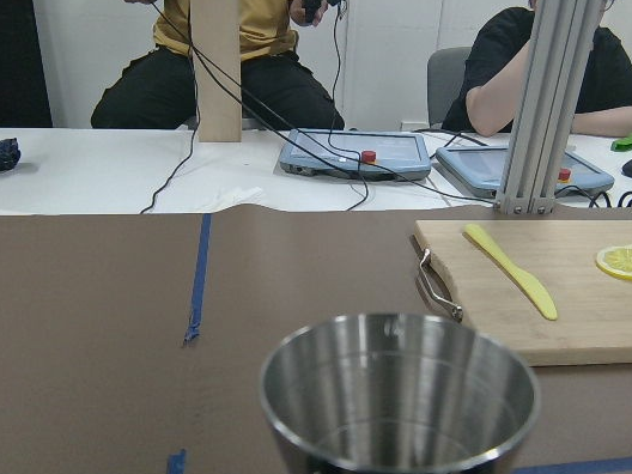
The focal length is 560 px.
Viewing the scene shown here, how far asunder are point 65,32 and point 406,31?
142.2 cm

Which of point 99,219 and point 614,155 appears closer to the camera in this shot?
point 99,219

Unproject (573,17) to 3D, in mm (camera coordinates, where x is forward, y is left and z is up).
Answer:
(587, -278, 237)

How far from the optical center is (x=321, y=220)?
2.186 ft

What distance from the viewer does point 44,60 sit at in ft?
7.46

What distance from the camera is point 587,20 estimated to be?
1.945 feet

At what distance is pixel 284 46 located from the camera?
1616mm

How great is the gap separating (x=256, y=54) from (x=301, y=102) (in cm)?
23.7

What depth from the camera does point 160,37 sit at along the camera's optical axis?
1590mm

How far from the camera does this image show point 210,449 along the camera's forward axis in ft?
1.18

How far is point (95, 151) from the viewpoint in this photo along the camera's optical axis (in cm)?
115.8

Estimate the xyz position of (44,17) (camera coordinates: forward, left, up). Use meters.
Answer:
(2.231, 1.067, 0.866)

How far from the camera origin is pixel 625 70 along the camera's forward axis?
4.751 ft

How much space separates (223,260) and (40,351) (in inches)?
7.51

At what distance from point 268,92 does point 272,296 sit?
42.17 inches

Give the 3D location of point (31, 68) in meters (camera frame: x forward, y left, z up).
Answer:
(2.162, 1.083, 0.642)

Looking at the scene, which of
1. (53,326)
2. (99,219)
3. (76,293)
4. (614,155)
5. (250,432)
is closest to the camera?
(250,432)

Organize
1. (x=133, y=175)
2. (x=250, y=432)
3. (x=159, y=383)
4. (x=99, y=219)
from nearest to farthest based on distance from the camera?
(x=250, y=432) < (x=159, y=383) < (x=99, y=219) < (x=133, y=175)

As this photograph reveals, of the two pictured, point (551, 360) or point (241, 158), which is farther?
point (241, 158)

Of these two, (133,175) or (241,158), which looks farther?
(241,158)

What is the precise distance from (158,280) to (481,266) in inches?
12.35

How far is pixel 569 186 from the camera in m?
1.01

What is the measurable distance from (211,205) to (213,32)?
432 mm
